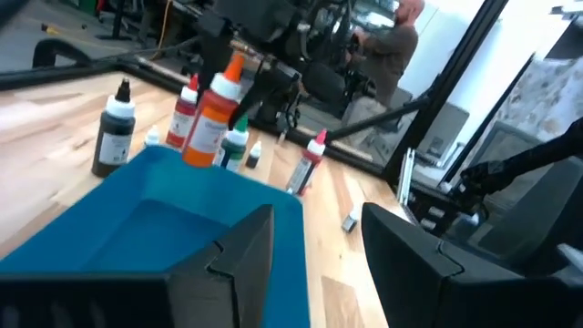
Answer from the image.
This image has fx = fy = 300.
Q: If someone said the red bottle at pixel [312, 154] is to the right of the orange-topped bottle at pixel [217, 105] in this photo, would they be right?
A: yes
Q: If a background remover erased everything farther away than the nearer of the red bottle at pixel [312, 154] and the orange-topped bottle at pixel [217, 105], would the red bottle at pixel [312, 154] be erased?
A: yes
